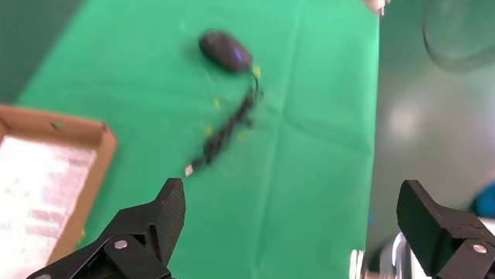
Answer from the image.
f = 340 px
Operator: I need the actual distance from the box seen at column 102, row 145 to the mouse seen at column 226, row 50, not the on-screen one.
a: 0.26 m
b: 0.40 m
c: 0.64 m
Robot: a: 0.26 m
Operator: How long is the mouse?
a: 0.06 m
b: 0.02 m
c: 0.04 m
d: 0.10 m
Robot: d: 0.10 m
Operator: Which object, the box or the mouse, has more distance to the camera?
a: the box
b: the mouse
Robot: b: the mouse
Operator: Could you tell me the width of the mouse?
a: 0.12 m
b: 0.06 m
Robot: b: 0.06 m
